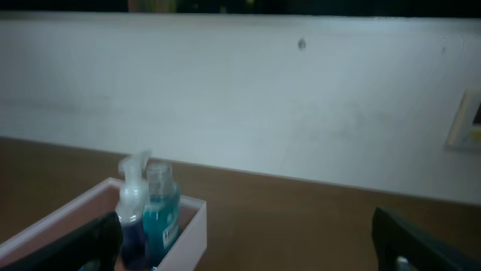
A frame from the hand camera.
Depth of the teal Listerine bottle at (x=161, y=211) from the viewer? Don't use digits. Thirty-one centimetres.
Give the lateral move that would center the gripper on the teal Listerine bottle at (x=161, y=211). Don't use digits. Left by ten centimetres.
